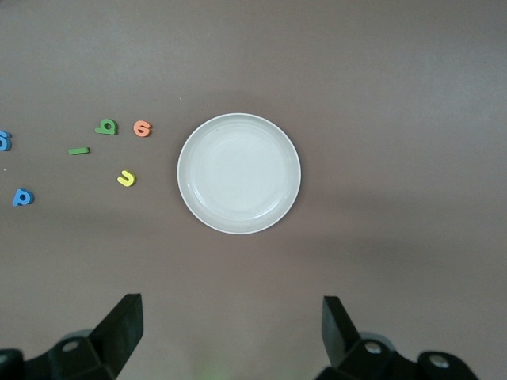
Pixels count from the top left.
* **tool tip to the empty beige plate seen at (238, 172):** 36.4 cm.
